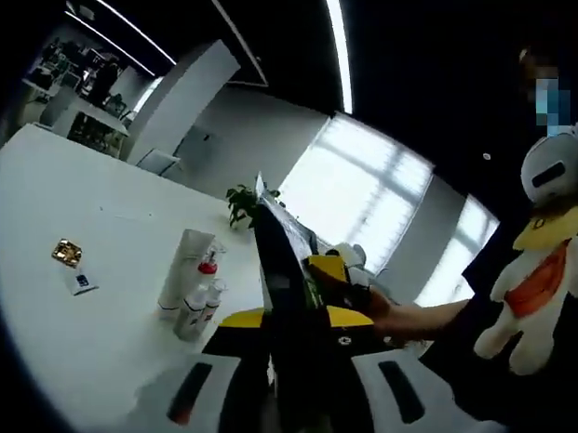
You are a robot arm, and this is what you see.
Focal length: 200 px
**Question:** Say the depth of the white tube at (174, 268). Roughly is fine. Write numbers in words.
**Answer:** Twenty-five centimetres

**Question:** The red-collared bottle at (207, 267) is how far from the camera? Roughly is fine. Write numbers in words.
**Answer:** Thirty-one centimetres

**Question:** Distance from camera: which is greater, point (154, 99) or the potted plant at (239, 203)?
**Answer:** Point (154, 99)

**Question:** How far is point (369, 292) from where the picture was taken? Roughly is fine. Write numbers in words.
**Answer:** Twenty-three centimetres

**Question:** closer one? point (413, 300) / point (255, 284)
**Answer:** Point (255, 284)

